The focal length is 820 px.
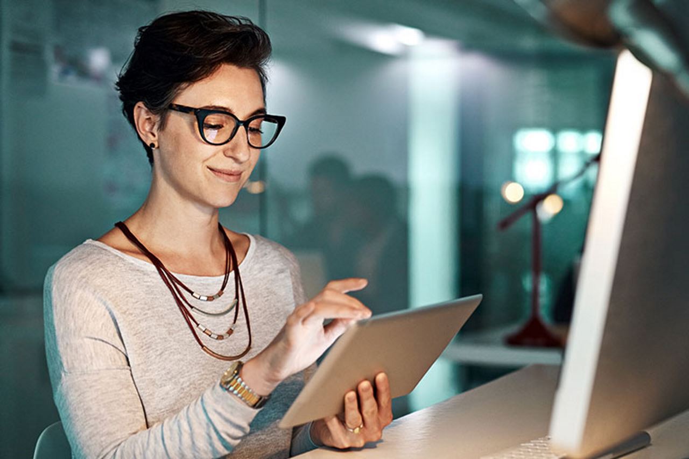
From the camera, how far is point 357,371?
101 cm

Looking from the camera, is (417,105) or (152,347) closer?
(152,347)

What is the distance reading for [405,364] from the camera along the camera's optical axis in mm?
1110

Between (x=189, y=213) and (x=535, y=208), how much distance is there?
7.24 feet

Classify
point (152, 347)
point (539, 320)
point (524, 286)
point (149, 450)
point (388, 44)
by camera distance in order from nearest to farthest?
point (149, 450), point (152, 347), point (539, 320), point (388, 44), point (524, 286)

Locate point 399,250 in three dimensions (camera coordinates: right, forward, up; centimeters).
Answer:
(29, 430, -11)

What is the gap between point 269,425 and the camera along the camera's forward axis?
1421 mm

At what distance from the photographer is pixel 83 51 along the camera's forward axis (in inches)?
90.7

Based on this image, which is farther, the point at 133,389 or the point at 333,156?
the point at 333,156

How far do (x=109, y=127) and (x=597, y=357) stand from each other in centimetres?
200

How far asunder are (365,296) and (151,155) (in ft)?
8.30

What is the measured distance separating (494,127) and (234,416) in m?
4.19

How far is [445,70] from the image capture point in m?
4.82

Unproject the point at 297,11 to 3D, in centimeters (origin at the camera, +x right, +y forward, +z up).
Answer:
(-19, 337, 90)

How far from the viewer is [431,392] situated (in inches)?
181

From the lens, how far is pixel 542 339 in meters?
3.13

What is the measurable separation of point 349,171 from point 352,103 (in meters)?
0.32

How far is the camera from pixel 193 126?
1.35 metres

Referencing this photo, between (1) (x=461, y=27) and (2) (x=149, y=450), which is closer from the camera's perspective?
(2) (x=149, y=450)

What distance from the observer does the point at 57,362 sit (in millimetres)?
1201

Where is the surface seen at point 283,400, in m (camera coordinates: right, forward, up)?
(-0.11, 1.45, -0.30)

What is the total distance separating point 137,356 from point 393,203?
3043 mm

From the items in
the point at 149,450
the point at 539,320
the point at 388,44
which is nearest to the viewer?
the point at 149,450
